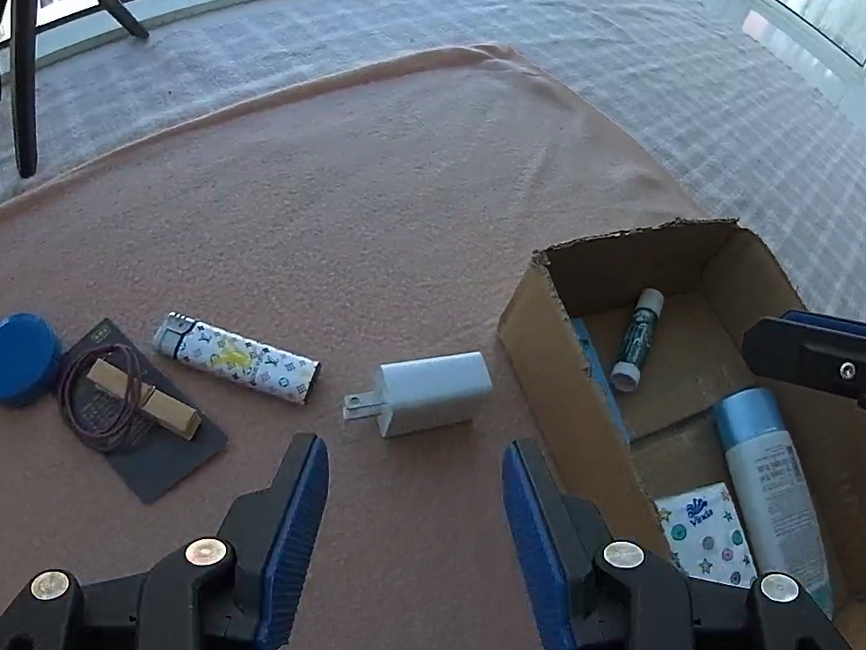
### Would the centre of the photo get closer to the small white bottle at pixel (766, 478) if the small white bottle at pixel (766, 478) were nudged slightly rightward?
no

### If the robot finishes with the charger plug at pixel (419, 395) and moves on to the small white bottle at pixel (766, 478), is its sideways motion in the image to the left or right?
right

